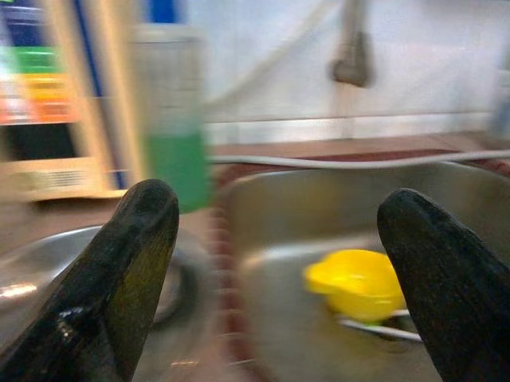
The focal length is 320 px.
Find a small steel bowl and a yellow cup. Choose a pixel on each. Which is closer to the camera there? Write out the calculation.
Small steel bowl: at (40, 255), depth ≈ 22.5 cm
Yellow cup: at (358, 282), depth ≈ 40.8 cm
Depths: 22.5 < 40.8
Closer to the camera: small steel bowl
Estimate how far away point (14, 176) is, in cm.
27.3
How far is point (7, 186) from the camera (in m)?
0.263
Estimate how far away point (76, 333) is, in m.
0.053
